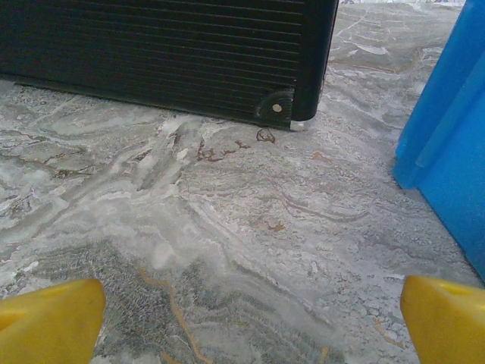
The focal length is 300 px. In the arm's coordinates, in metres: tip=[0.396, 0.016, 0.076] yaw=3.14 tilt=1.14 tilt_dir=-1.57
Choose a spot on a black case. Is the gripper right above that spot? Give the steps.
Black case: at (241, 60)
Spot straight below the gripper: (253, 337)
Error right in the image ≈ -0.004 m
Error up in the image ≈ 0.132 m
Image right, in the arm's axes = (cos(yaw), sin(yaw)) = (cos(3.14), sin(3.14)) = (-1.000, 0.002)
Image up, in the arm's axes = (-sin(yaw), cos(yaw)) = (-0.002, -1.000)
Move = error right × image right + error up × image up = -0.004 × (-1.000, 0.002) + 0.132 × (-0.002, -1.000) = (0.004, -0.132) m
Goal = tip + move = (0.396, 0.016) + (0.004, -0.132) = (0.400, -0.116) m
Length of the move = √(0.004² + (-0.132)²) = 0.132 m
Lined up (within 0.02 m)? 0.132 ≥ 0.02, so no
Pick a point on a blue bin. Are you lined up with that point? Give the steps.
Blue bin: at (440, 153)
Spot straight below the gripper: (253, 337)
Error right in the image ≈ 0.099 m
Error up in the image ≈ 0.077 m
Image right, in the arm's axes = (cos(yaw), sin(yaw)) = (cos(3.14), sin(3.14)) = (-1.000, 0.002)
Image up, in the arm's axes = (-sin(yaw), cos(yaw)) = (-0.002, -1.000)
Move = error right × image right + error up × image up = 0.099 × (-1.000, 0.002) + 0.077 × (-0.002, -1.000) = (-0.099, -0.077) m
Goal = tip + move = (0.396, 0.016) + (-0.099, -0.077) = (0.297, -0.061) m
Length of the move = √((-0.099)² + (-0.077)²) = 0.125 m
Lined up (within 0.02 m)? 0.125 ≥ 0.02, so no
